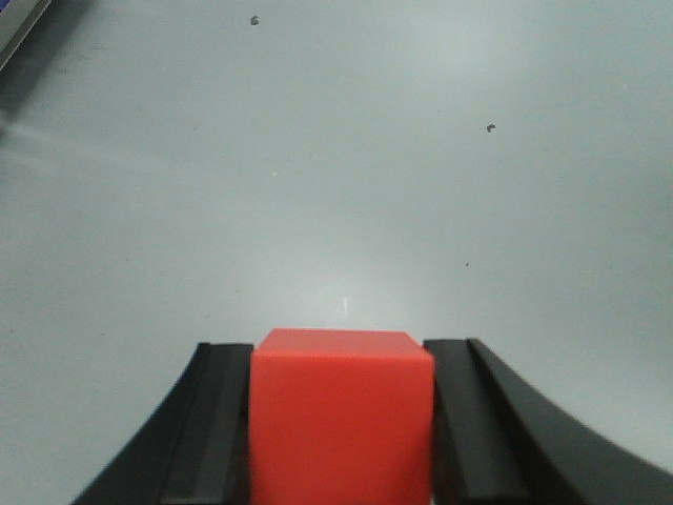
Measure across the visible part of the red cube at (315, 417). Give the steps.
Actual size ≈ 3.1 cm
Endpoints: (249, 417), (431, 417)
Size in the image = 431 - 249 = 182 px
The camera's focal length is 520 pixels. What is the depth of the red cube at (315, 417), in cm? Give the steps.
Depth = focal length × actual size / size in the image = 520 × 3.1 / 182 = 8.9 cm
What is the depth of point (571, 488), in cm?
5.9
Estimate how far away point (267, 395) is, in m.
0.089
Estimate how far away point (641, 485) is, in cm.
6.0
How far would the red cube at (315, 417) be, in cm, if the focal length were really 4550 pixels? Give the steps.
Depth = focal length × actual size / size in the image = 4550 × 3.1 / 182 = 77.5 cm
